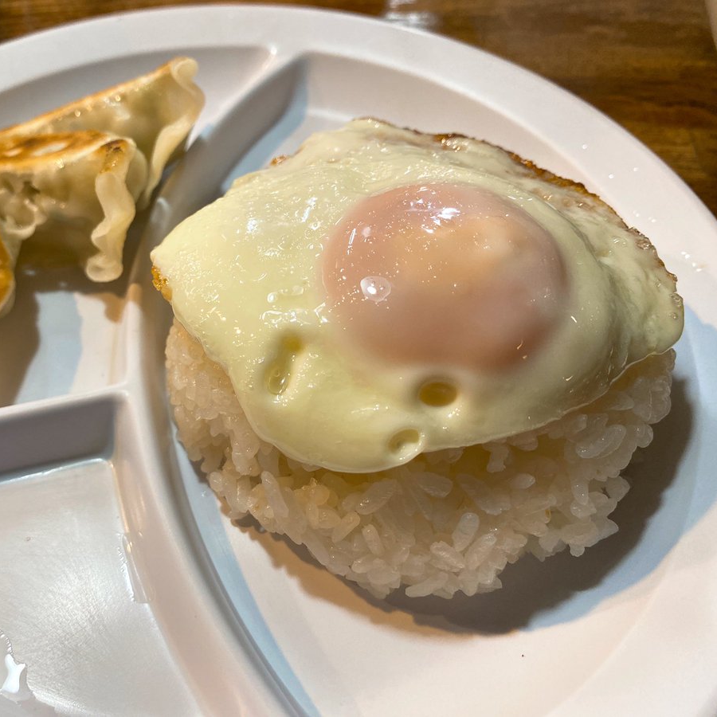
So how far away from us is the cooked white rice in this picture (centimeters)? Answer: In camera coordinates, the cooked white rice has a depth of 16.1 centimetres.
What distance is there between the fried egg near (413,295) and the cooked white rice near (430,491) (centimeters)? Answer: distance from the fried egg near (413,295) to the cooked white rice near (430,491) is roughly 4.2 centimetres
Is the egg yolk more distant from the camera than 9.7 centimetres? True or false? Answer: True
